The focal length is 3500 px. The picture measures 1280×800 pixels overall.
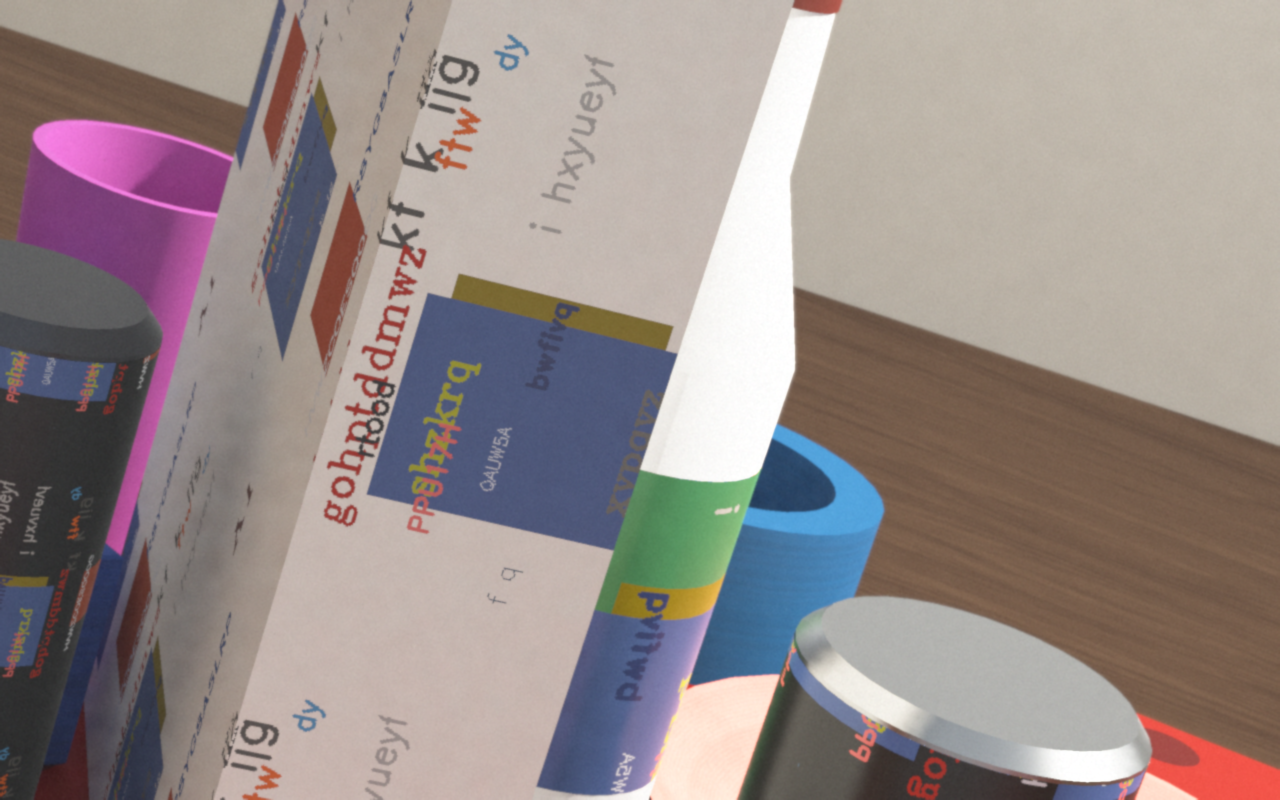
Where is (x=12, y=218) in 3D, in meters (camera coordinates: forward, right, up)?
(3.657, -0.655, 0.189)

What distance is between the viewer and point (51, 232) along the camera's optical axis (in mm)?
844

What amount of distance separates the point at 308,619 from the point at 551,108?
10.0 centimetres

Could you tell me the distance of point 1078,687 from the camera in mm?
699

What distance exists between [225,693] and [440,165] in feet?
0.365

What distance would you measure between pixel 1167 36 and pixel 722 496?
359.6cm

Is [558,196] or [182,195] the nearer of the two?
[558,196]

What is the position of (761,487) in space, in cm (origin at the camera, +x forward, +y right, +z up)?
(101.3, 3.5, -2.5)

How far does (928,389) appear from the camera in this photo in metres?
4.122

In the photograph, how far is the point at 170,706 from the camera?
68.8 centimetres

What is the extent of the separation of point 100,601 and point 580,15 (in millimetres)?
244

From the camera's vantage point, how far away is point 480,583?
61.0 cm

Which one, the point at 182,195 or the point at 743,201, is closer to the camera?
the point at 743,201

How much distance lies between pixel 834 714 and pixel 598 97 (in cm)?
14.6

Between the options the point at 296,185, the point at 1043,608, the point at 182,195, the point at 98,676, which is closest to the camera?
the point at 296,185

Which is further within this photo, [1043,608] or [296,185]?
[1043,608]

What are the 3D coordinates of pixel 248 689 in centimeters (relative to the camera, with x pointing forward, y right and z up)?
(61.0, -6.8, -5.0)

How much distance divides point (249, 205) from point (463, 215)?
16.5 cm

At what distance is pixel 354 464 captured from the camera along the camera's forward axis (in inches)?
23.55

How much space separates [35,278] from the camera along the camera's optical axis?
662mm

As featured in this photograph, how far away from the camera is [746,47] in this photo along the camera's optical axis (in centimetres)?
58.4

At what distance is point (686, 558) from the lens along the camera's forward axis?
0.740m

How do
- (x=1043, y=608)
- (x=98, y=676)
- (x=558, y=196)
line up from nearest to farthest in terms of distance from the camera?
1. (x=558, y=196)
2. (x=98, y=676)
3. (x=1043, y=608)
